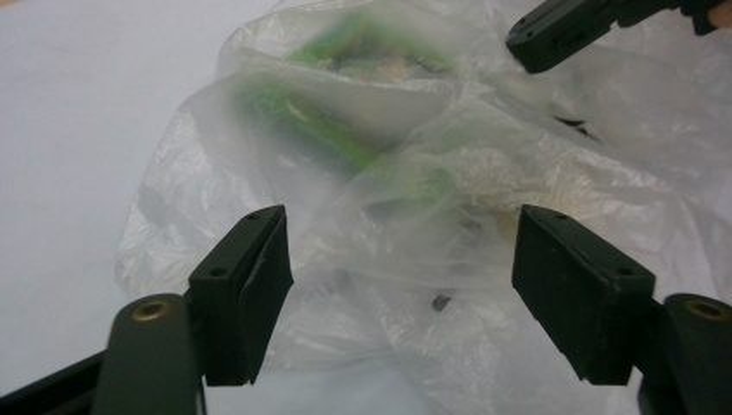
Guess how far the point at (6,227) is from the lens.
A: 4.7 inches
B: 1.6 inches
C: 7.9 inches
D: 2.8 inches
C
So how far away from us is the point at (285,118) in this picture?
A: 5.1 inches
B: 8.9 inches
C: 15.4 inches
B
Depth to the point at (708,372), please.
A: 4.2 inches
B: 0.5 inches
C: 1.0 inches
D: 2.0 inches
D
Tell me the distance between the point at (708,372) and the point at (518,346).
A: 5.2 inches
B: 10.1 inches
A
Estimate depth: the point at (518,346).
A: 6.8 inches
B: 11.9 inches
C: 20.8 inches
A
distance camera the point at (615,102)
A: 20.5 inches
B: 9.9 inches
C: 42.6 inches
B
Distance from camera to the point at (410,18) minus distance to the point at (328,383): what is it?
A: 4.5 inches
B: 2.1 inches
A
